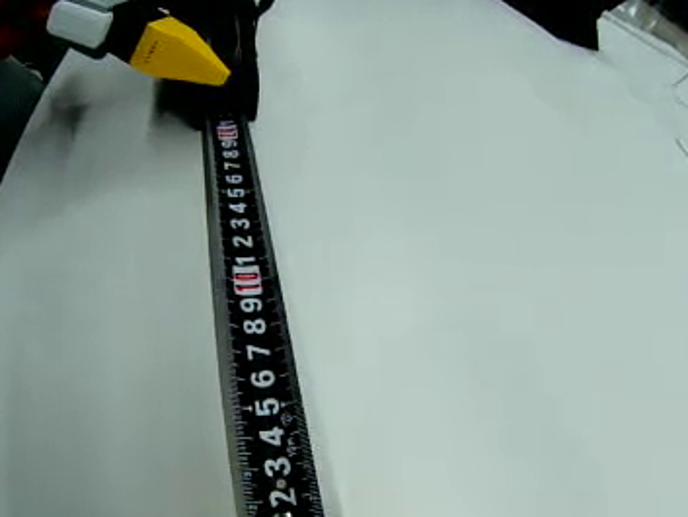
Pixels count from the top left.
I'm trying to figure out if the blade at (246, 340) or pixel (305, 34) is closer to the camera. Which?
blade at (246, 340)
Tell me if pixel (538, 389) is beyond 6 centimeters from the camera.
yep
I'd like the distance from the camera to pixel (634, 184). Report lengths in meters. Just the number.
0.243
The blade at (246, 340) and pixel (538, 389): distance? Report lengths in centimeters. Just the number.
11.7
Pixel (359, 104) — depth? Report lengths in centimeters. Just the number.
24.7
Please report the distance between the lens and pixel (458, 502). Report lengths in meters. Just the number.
0.122
